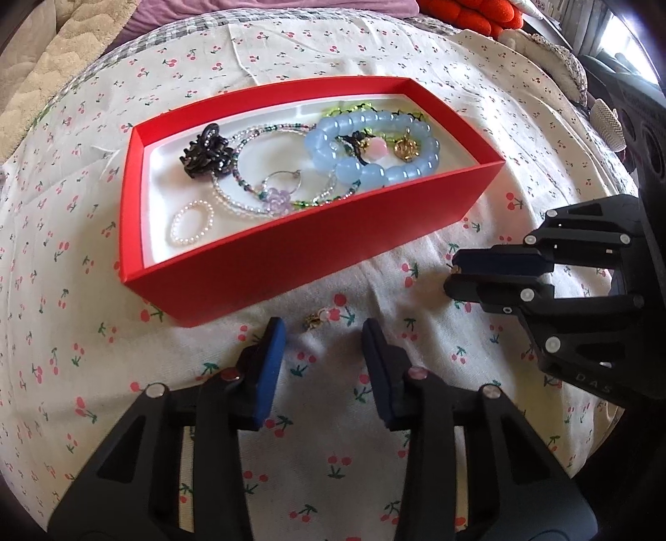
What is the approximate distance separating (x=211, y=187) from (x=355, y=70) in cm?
22.3

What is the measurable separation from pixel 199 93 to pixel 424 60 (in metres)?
0.308

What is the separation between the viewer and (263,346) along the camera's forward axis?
9.2 cm

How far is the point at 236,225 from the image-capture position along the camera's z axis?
0.094m

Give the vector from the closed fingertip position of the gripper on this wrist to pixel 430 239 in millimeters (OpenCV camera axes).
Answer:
(65, -49, 13)

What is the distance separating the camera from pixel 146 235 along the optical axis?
3.13 inches

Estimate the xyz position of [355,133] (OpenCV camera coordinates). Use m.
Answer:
(0.017, -0.067, 0.120)

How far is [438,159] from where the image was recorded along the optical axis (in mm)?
121

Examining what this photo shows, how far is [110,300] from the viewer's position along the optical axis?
100mm

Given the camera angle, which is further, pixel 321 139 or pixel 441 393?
pixel 321 139

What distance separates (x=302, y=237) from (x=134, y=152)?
9.0 cm

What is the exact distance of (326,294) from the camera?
0.403 ft

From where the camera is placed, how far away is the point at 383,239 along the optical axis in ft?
0.385

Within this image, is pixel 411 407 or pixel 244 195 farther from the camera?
pixel 244 195

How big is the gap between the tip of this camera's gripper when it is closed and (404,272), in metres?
0.053

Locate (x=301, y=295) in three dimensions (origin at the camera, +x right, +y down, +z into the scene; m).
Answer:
(-0.010, 0.015, 0.121)

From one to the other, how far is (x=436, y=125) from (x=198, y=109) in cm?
13.8

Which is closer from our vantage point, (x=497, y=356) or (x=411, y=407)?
(x=411, y=407)

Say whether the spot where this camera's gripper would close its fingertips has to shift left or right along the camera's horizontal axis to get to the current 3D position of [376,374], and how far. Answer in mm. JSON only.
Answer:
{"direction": "right", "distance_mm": 20}

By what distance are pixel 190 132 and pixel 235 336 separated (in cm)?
10.5

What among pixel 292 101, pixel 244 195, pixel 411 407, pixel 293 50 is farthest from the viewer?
pixel 293 50

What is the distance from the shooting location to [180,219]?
9.3 cm

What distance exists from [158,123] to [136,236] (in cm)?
6.8

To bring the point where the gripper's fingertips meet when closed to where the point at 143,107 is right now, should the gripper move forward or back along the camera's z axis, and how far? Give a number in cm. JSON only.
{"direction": "forward", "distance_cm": 3.2}

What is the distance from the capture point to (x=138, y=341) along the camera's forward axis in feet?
0.312

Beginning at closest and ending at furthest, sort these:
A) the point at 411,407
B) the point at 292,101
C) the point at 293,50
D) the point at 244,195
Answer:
the point at 411,407
the point at 244,195
the point at 292,101
the point at 293,50

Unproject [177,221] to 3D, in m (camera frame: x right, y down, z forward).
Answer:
(-0.059, -0.017, 0.092)
